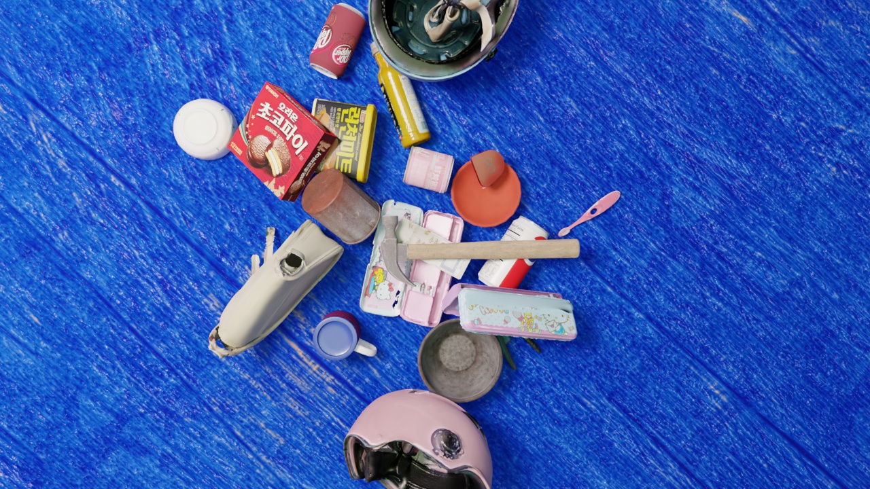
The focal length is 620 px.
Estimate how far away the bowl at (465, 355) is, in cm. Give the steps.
Edges: (417, 360), (503, 360)
Real size ~ 15.0 cm
Apparent size = 503 - 417 = 86 px
Distance = focal length * real size / apparent size = 620 * 15.0 / 86 = 108.1 cm
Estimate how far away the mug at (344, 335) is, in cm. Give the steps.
Edges: (314, 346), (375, 346)
Real size ~ 10.7 cm
Apparent size = 375 - 314 = 61 px
Distance = focal length * real size / apparent size = 620 * 10.7 / 61 = 108.8 cm
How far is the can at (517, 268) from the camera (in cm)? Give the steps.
Edges: (532, 221), (489, 286)
Real size ~ 13.6 cm
Apparent size = sqrt((532 - 489)**2 + (286 - 221)**2) = 78 px
Distance = focal length * real size / apparent size = 620 * 13.6 / 78 = 108.1 cm
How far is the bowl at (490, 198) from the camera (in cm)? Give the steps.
Edges: (450, 194), (521, 194)
Real size ~ 12.4 cm
Apparent size = 521 - 450 = 71 px
Distance = focal length * real size / apparent size = 620 * 12.4 / 71 = 108.3 cm
